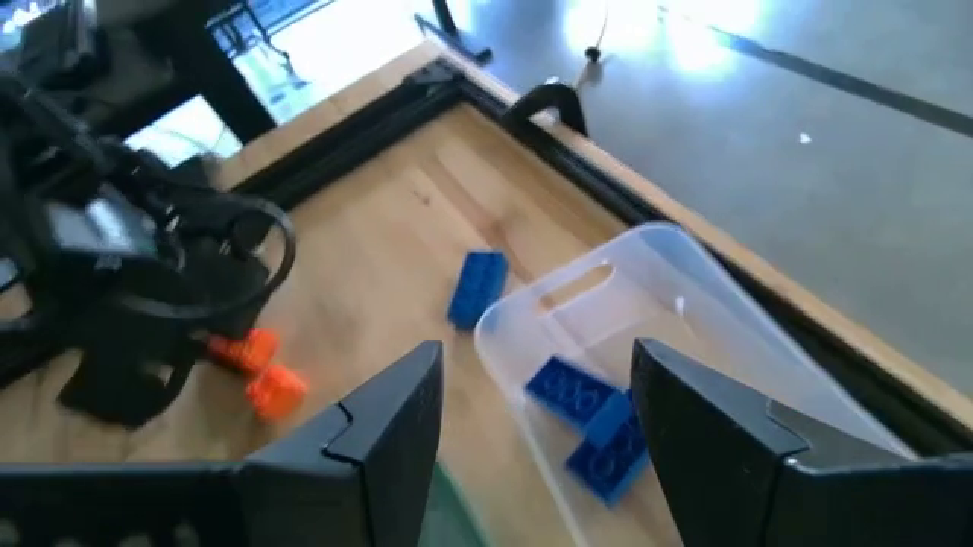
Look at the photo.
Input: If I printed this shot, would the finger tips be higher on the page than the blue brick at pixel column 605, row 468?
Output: Yes
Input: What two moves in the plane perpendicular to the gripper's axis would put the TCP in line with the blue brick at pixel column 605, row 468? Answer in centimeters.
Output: Right 5.1 cm, down 14.3 cm
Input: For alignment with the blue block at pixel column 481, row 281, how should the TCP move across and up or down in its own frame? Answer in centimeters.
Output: Left 2.2 cm, down 8.6 cm
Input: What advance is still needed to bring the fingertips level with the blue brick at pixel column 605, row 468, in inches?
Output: 4.9 in
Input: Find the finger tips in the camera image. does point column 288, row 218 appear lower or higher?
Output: Higher
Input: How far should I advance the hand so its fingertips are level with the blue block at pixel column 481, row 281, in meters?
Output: 0.266 m
